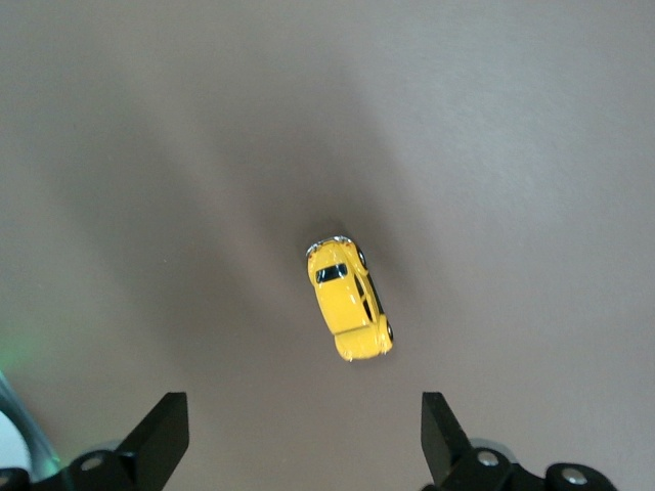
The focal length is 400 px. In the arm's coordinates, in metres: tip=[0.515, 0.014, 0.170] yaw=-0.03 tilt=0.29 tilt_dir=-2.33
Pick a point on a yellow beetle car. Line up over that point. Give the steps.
Yellow beetle car: pixel (349, 302)
Spot straight below the gripper: (356, 271)
Error right in the picture ≈ -0.003 m
Error up in the picture ≈ -0.022 m
Picture right, in the arm's axes = (cos(yaw), sin(yaw)) = (cos(-0.03), sin(-0.03)) = (1.000, -0.030)
Picture up, in the arm's axes = (-sin(yaw), cos(yaw)) = (0.030, 1.000)
Move = error right × picture right + error up × picture up = -0.003 × (1.000, -0.030) + (-0.022) × (0.030, 1.000) = (-0.004, -0.022) m
Goal = tip + move = (0.515, 0.014) + (-0.004, -0.022) = (0.511, -0.008) m
Length of the move = √((-0.004)² + (-0.022)²) = 0.022 m
Lined up before the move (within 0.02 m)? 0.022 ≥ 0.02, so no
